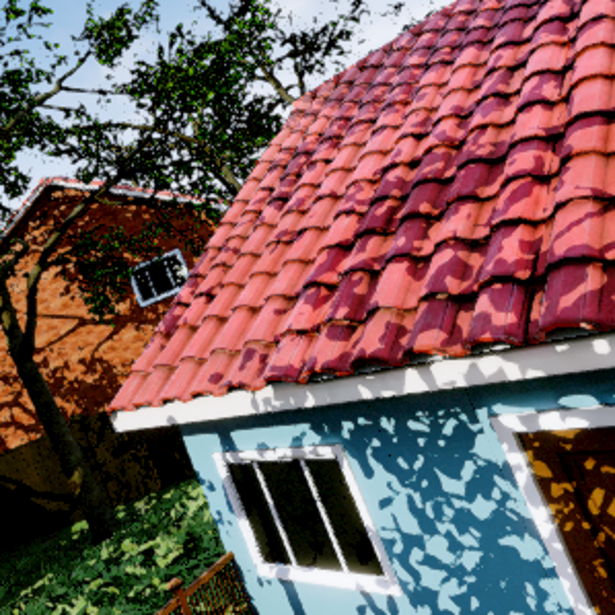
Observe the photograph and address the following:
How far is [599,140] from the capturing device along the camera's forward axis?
4817mm

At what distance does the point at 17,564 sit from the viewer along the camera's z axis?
56.0 ft

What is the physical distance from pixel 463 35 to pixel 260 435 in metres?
5.39

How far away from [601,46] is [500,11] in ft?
8.70

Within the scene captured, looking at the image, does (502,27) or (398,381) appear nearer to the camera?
(398,381)

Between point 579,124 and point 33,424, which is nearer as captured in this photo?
point 579,124

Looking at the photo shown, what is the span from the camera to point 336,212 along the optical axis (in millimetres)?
6947

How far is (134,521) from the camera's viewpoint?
53.0 feet

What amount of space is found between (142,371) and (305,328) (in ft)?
9.05

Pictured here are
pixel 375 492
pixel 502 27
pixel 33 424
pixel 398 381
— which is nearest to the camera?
pixel 398 381

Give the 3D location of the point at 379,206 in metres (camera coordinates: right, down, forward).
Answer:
(0.68, -1.00, 6.39)

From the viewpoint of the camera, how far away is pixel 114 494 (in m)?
18.2

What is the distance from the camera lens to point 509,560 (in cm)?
577

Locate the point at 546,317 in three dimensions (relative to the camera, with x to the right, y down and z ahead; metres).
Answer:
(1.36, 0.02, 4.08)

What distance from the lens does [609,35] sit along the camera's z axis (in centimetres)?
563

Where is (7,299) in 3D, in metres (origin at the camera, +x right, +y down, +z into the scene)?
(-7.16, -0.22, 15.26)

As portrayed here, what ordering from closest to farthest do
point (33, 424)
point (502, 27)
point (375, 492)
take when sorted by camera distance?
point (375, 492), point (502, 27), point (33, 424)

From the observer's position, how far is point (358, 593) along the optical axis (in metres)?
7.07

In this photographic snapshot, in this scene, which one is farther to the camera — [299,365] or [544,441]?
[299,365]

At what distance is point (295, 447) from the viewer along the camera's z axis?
6.93 meters

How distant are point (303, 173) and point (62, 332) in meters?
17.0

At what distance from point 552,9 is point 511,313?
4.00 meters

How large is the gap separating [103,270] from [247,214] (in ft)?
37.7
